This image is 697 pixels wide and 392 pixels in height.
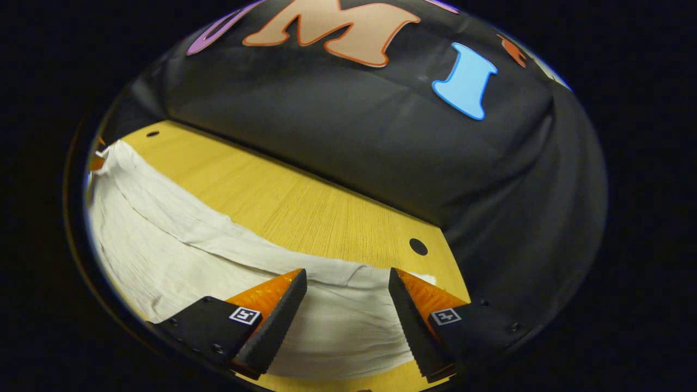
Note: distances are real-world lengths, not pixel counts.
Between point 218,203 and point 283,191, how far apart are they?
142 mm

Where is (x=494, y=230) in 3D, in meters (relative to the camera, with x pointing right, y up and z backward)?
(0.573, -0.135, -0.505)

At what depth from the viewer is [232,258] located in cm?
16.1

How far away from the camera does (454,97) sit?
301 millimetres

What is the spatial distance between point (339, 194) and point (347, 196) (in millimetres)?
24

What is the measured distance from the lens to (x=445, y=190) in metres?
0.453

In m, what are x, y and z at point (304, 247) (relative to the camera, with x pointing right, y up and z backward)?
(-0.068, -0.080, -0.247)

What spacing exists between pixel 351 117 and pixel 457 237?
0.594 metres

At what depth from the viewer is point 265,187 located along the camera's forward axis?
0.329 meters

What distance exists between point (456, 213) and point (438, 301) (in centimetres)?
52.7

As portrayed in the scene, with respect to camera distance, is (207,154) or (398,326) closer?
(398,326)

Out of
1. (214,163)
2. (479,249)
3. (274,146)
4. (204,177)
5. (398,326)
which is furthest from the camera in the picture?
(479,249)

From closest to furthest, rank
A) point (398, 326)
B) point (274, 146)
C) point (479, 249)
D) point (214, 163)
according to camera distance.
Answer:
point (398, 326) → point (214, 163) → point (274, 146) → point (479, 249)

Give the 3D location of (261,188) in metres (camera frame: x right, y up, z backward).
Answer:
(-0.177, 0.027, -0.320)

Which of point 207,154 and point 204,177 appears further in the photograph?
point 207,154

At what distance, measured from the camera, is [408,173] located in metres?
0.422

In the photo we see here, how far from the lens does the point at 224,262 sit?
155mm

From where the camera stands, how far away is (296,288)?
11.4cm

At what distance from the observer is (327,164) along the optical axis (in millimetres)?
421

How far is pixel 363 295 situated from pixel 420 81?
1.599 ft

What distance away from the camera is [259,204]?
281mm

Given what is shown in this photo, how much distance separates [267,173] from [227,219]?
0.666 feet
